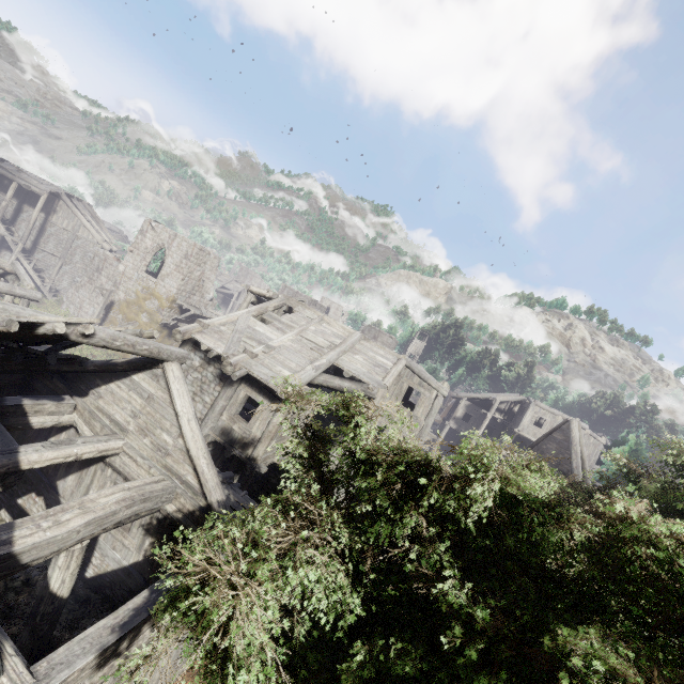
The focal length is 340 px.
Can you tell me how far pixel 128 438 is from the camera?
951 centimetres

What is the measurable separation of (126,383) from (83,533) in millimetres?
4301

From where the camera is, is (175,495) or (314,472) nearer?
(314,472)

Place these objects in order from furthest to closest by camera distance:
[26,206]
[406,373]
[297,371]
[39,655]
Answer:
[26,206] → [406,373] → [297,371] → [39,655]

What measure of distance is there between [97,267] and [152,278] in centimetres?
727

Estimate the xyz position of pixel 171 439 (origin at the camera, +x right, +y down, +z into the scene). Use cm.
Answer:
(-455, 261, 912)

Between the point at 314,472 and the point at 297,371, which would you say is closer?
the point at 314,472

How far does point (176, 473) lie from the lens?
350 inches

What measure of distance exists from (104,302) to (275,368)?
73.8ft

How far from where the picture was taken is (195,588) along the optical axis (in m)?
3.29

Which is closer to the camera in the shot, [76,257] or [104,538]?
[104,538]

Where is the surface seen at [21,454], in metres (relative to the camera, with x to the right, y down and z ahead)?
(-6.82, 2.40, 7.29)

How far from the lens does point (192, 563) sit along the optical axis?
3.52 metres

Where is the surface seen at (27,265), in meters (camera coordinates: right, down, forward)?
(-30.14, -7.32, 32.75)

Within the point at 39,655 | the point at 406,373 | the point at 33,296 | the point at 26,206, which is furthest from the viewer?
the point at 26,206

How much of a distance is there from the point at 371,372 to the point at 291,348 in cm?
347

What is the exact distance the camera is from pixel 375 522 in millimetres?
5195

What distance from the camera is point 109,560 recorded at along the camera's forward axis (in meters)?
9.51

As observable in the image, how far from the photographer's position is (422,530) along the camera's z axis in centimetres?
475

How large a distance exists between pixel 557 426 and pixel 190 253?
29182 millimetres

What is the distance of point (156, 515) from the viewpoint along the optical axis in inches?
352

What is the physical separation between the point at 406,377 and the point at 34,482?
1387cm

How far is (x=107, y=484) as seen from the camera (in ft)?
31.6
